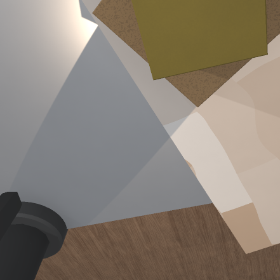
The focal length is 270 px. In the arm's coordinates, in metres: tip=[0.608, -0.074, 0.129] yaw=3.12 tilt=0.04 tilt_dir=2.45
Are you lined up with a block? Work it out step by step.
Block: pixel (199, 24)
Where the gripper would land: (169, 72)
Error right in the picture ≈ 0.015 m
Error up in the picture ≈ 0.042 m
Picture right, in the arm's axes = (cos(yaw), sin(yaw)) = (cos(3.12), sin(3.12)) = (-1.000, 0.022)
Picture up, in the arm's axes = (-sin(yaw), cos(yaw)) = (-0.022, -1.000)
Move = error right · picture right + error up · picture up = 0.015 · (-1.000, 0.022) + 0.042 · (-0.022, -1.000) = (-0.016, -0.042) m
Target = tip + move = (0.608, -0.074) + (-0.016, -0.042) = (0.592, -0.116) m
Distance to move = √((-0.016)² + (-0.042)²) = 0.045 m
Lined up (within 0.02 m)? 0.045 ≥ 0.02, so no
